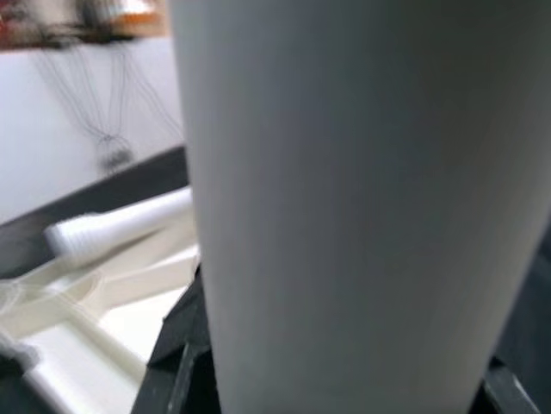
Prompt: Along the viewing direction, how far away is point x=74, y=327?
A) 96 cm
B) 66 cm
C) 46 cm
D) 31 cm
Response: D

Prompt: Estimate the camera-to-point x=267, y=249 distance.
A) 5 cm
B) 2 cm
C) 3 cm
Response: A

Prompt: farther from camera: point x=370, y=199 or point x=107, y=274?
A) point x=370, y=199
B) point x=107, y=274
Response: B

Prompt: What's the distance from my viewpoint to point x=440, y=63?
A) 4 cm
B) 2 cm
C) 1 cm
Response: A

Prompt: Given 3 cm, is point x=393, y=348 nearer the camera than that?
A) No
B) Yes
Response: A

